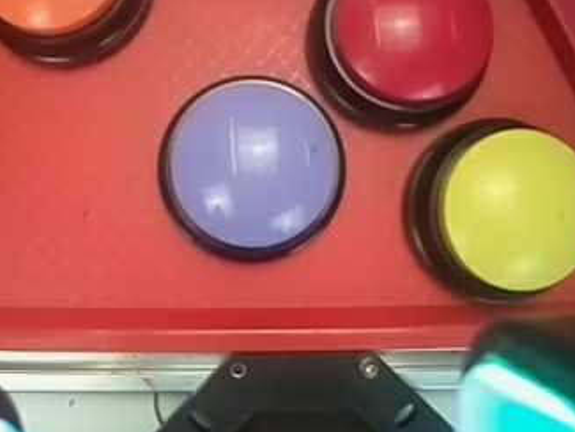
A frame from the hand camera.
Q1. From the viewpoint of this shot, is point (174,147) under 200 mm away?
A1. No

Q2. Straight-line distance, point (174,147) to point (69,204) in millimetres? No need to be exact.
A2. 66 mm

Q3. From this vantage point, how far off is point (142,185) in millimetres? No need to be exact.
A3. 279 mm

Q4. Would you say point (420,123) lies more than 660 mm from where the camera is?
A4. No

